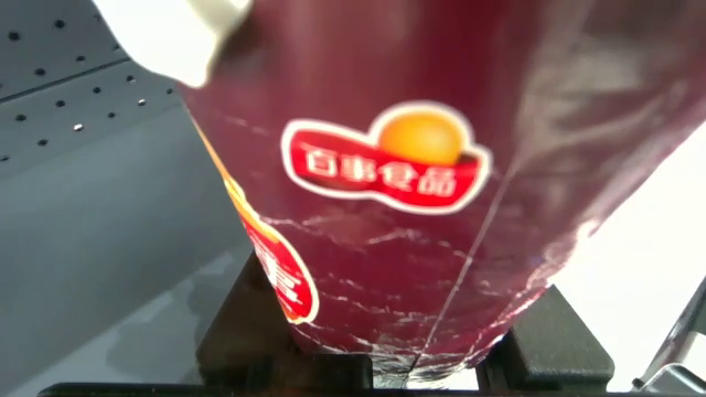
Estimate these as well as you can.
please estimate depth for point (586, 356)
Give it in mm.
69
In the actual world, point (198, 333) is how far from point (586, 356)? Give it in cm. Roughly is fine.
22
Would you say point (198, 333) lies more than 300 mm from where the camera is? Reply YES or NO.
NO
